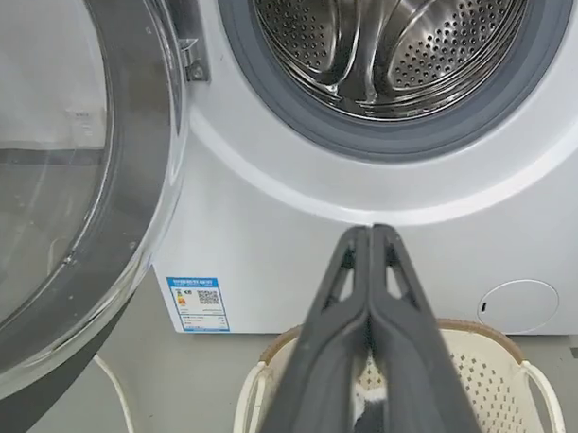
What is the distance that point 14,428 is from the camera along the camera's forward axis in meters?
0.36

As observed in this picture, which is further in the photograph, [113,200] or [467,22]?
[467,22]

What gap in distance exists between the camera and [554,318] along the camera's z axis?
605 millimetres

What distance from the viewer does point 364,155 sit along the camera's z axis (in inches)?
20.65

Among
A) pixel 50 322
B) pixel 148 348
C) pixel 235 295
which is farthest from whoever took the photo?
pixel 148 348

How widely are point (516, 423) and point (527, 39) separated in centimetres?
40.6

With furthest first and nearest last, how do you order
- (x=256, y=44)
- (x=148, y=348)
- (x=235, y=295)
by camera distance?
(x=148, y=348)
(x=235, y=295)
(x=256, y=44)

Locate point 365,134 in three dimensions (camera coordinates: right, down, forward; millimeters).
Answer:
(86, -94, 523)

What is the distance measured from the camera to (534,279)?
0.57 metres

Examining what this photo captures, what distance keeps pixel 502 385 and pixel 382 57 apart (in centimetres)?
57.3

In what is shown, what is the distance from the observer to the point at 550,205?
497 mm

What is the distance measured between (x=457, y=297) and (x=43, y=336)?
0.48 meters

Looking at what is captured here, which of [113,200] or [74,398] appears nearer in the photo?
[113,200]

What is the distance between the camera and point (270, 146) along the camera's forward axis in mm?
534

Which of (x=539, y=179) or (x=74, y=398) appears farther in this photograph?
(x=74, y=398)

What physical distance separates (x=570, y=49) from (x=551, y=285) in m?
0.31

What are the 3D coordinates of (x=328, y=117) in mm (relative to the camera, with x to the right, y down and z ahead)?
(44, -112, 524)

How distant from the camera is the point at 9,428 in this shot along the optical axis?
0.36 m

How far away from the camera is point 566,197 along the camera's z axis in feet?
1.60

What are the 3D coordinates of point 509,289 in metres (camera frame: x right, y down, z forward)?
(0.293, 0.101, 0.582)

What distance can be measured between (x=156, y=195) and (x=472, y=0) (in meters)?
0.62

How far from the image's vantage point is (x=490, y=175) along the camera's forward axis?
50.5cm

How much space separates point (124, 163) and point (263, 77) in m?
0.19
